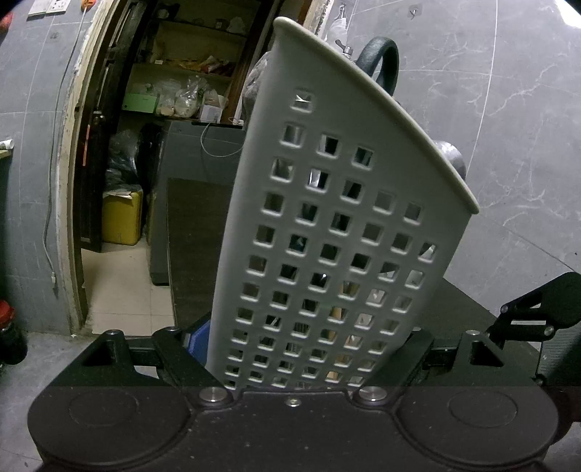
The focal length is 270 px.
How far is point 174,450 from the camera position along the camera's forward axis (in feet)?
0.12

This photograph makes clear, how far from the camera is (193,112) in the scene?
179.4 centimetres

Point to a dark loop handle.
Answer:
[381,62]

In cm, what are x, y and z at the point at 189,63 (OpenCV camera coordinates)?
(-77.1, -138.8, 157.6)

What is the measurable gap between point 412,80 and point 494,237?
44.7 centimetres

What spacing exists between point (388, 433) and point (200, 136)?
49.59 inches

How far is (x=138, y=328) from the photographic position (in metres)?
1.03

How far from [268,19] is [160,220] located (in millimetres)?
1706

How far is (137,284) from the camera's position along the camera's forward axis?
4.231ft

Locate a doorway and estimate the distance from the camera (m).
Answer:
[120, 163], 1.422 m

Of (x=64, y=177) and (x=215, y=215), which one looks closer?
(x=215, y=215)

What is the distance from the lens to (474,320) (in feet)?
1.10

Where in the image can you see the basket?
(338, 232)

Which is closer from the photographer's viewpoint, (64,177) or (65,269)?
(64,177)

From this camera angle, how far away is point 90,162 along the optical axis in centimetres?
119.1

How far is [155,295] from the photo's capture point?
1267 mm

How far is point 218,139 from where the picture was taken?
112.5 centimetres

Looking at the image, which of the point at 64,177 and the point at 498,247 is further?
the point at 64,177

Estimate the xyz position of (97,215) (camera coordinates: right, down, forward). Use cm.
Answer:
(-118.8, -20.7, 133.1)

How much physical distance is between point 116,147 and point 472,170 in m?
1.86
